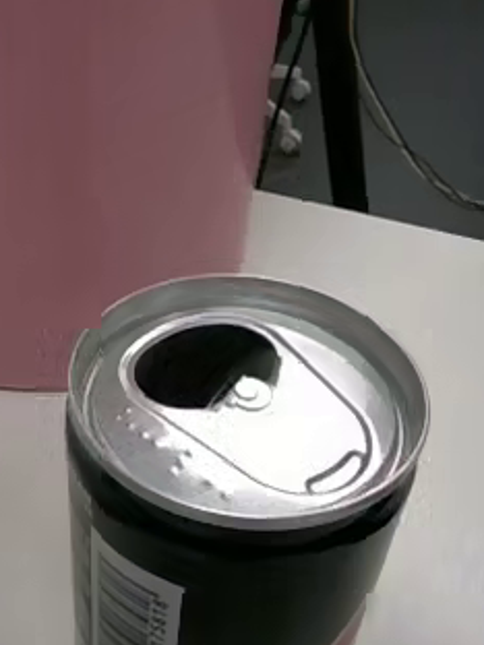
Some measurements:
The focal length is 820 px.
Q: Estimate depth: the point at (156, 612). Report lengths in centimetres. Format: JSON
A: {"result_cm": 11.2}
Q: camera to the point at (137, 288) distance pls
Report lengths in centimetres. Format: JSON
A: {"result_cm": 24.5}
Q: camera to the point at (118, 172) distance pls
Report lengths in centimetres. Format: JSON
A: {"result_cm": 21.6}
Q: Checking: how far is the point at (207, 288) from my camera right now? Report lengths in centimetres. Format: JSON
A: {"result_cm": 13.6}
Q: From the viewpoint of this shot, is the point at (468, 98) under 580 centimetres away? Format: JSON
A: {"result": true}
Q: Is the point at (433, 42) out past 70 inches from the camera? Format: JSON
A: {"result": true}
